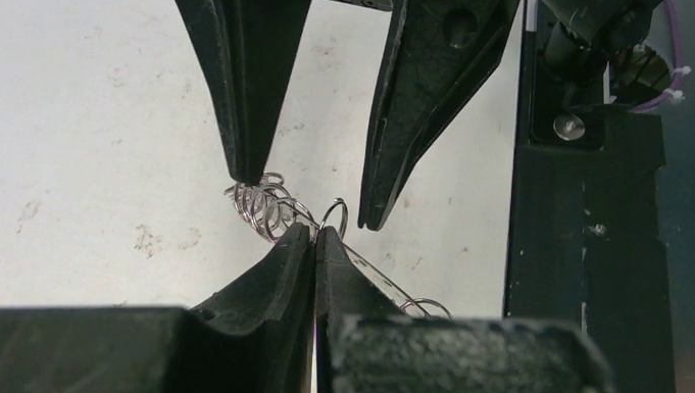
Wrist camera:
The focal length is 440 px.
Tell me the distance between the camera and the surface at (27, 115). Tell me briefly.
Somewhere near 20.0 in.

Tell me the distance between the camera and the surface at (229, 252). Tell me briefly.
Somewhere near 17.0 in.

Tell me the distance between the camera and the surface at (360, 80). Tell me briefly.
Somewhere near 19.5 in.

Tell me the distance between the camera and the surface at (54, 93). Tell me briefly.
Somewhere near 20.4 in.

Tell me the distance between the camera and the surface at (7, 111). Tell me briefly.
Somewhere near 20.2 in.

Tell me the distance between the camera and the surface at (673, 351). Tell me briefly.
Somewhere near 14.8 in.

